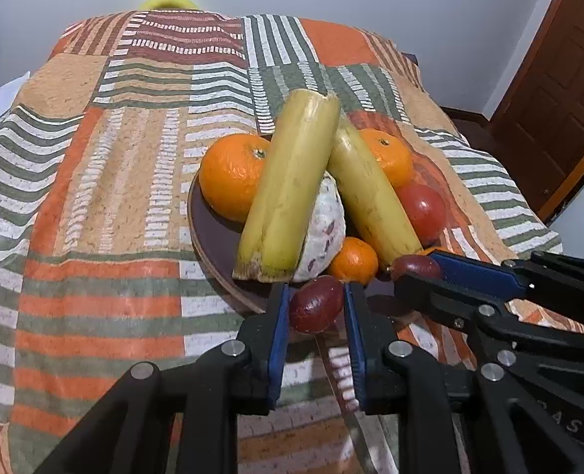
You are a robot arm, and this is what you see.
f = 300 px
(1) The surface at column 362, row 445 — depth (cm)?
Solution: I'd estimate 13.4cm.
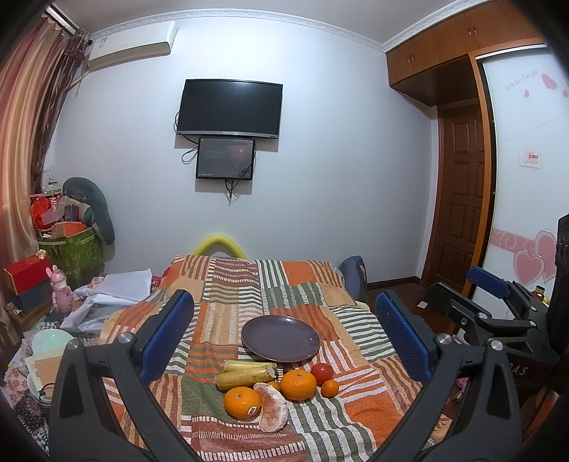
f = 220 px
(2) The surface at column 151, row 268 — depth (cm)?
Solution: I'd estimate 148.0cm.
